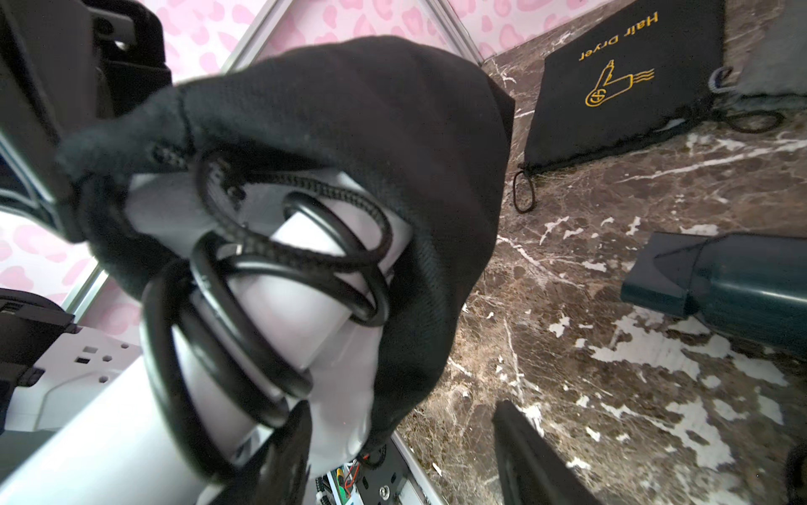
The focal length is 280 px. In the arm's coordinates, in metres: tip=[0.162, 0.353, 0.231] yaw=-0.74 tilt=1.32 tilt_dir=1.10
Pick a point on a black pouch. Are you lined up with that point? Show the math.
Black pouch: at (626, 93)
Spot straight below the gripper: (402, 414)
Offset right in the picture ≈ 0.172 m
Offset up in the picture ≈ 0.348 m
Picture right, in the arm's axes = (cos(yaw), sin(yaw)) = (cos(-0.74), sin(-0.74)) = (0.738, -0.674)
Picture up, in the arm's axes = (-sin(yaw), cos(yaw)) = (0.674, 0.738)
Move = offset right · picture right + offset up · picture up = 0.172 · (0.738, -0.674) + 0.348 · (0.674, 0.738) = (0.361, 0.141) m
New position = tip + move = (0.162, 0.353) + (0.361, 0.141) = (0.523, 0.494) m
Length of the move = √(0.361² + 0.141²) = 0.388 m
Lined up (within 0.02 m)? 0.388 ≥ 0.02, so no
